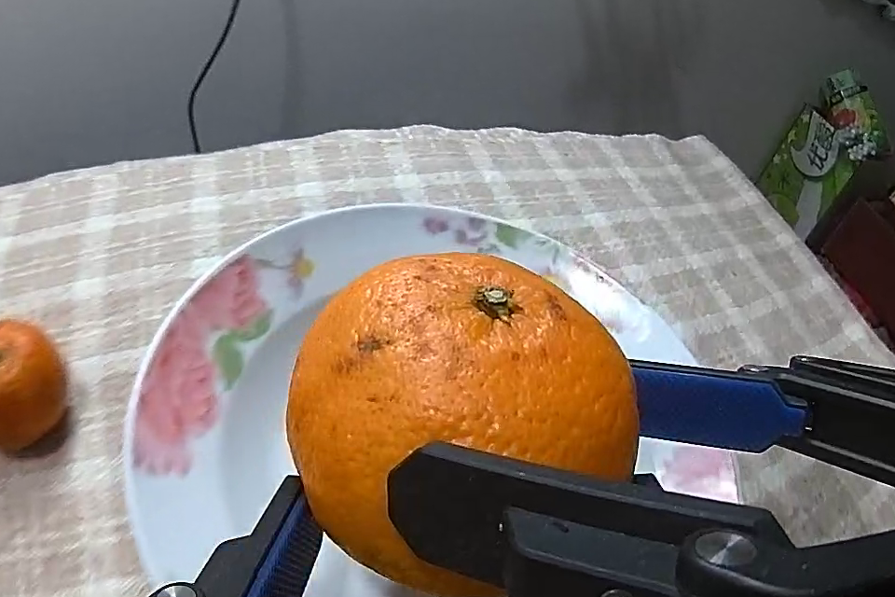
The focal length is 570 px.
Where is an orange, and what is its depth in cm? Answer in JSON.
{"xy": [463, 349], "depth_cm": 9.2}
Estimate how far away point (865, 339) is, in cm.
28.6
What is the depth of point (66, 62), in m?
0.288
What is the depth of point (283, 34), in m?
0.355
